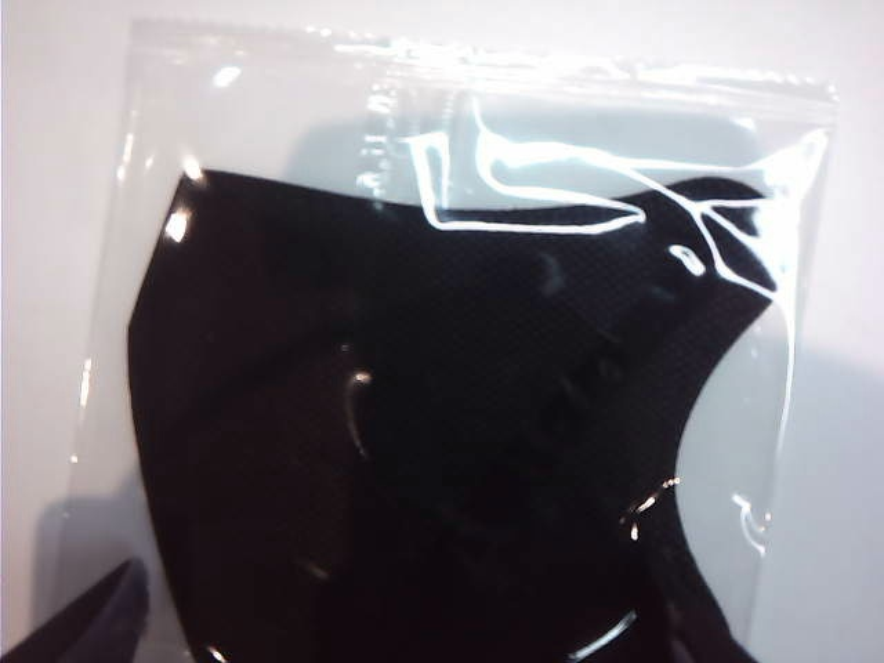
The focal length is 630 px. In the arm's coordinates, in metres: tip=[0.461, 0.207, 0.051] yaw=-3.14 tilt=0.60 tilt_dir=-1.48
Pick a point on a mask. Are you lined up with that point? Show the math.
Mask: pixel (416, 457)
Going straight down, the gripper lands at: (394, 567)
Error right in the picture ≈ 0.003 m
Error up in the picture ≈ 0.017 m
Picture right, in the arm's axes = (cos(yaw), sin(yaw)) = (cos(-3.14), sin(-3.14)) = (-1.000, -0.002)
Picture up, in the arm's axes = (-sin(yaw), cos(yaw)) = (0.002, -1.000)
Move = error right * picture right + error up * picture up = 0.003 * (-1.000, -0.002) + 0.017 * (0.002, -1.000) = (-0.003, -0.017) m
Target = tip + move = (0.461, 0.207) + (-0.003, -0.017) = (0.458, 0.190) m
Distance to move = sqrt((-0.003)^2 + (-0.017)^2) = 0.017 m
Lined up (within 0.02 m)? 0.017 < 0.02, so yes
